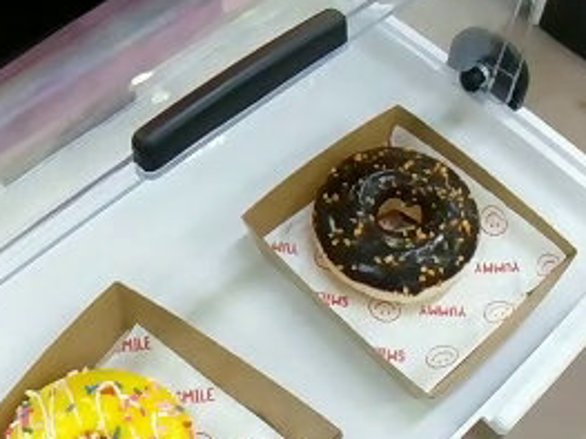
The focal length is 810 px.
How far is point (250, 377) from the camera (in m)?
0.397
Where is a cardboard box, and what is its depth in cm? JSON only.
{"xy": [119, 308], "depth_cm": 41.3}
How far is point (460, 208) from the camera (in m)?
0.435
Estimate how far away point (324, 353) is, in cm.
42.7
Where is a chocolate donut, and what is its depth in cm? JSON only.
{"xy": [393, 215], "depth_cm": 43.8}
